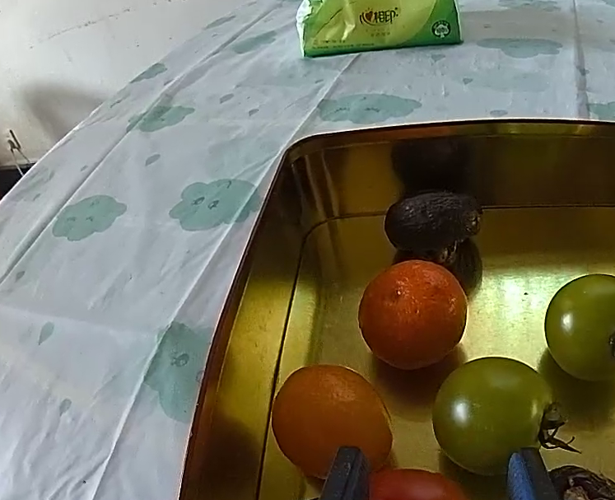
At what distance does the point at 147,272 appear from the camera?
0.263 metres

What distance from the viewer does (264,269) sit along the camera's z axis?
7.24 inches

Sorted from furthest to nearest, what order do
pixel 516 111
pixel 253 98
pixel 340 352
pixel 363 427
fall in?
pixel 253 98 > pixel 516 111 > pixel 340 352 > pixel 363 427

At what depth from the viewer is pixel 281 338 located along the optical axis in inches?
7.68

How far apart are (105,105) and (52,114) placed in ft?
4.345

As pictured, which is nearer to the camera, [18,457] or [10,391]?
[18,457]

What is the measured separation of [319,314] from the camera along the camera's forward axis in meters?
0.209

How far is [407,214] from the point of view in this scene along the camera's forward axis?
199 millimetres

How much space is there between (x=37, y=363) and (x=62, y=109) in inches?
61.07

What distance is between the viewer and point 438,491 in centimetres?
12.1

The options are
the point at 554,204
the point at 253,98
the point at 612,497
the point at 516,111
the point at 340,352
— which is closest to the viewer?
the point at 612,497

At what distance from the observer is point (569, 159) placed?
198mm

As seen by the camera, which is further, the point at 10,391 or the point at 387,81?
the point at 387,81

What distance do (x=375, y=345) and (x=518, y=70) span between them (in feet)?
0.884

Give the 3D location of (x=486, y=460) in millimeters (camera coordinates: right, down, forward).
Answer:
(49, 59, 126)

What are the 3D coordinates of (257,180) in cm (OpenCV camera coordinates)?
(-3.0, -4.1, 29.6)

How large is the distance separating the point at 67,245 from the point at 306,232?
0.587ft

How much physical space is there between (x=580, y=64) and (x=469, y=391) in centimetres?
31.7

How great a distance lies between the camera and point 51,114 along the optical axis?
5.153 feet

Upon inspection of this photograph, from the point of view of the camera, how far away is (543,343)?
6.73 inches

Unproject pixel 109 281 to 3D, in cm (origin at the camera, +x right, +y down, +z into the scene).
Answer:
(-11.2, 1.3, 26.8)

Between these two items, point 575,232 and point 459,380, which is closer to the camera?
point 459,380

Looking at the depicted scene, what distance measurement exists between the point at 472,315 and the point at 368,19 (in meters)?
0.299
